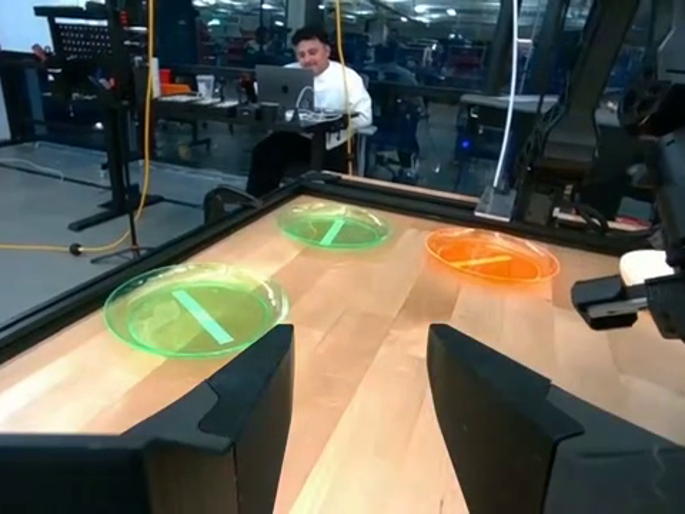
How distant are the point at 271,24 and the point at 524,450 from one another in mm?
3832

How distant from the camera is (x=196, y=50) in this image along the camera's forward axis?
11.479ft

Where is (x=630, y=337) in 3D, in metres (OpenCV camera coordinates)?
(0.271, 0.076, 0.448)

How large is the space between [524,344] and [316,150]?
1916 mm

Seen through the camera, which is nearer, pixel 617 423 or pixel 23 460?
pixel 23 460

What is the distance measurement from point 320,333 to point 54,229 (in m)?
2.689

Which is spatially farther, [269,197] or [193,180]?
[193,180]

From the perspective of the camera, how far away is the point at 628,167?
0.949 metres

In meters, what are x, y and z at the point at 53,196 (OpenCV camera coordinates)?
(-1.957, -0.411, 3.006)

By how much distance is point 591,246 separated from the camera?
2.124ft

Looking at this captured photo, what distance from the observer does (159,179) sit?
11.291ft

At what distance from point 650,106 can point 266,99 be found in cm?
212.1

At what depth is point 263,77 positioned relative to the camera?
2265 millimetres

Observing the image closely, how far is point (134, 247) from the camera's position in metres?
2.411

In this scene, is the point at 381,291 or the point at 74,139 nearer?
the point at 381,291

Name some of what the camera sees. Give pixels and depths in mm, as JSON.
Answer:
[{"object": "desk", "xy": [324, 127], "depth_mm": 2190}]

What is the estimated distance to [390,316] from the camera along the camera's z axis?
0.446 m

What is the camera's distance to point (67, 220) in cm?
268.0
